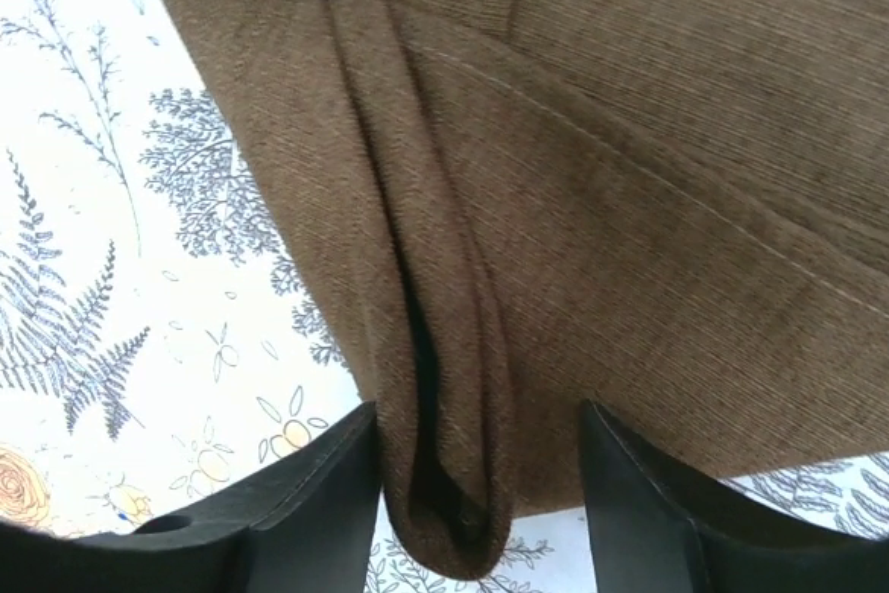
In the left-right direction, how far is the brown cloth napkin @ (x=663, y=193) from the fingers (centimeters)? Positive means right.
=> 4.1
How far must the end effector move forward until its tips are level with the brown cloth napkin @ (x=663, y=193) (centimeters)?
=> 2.9
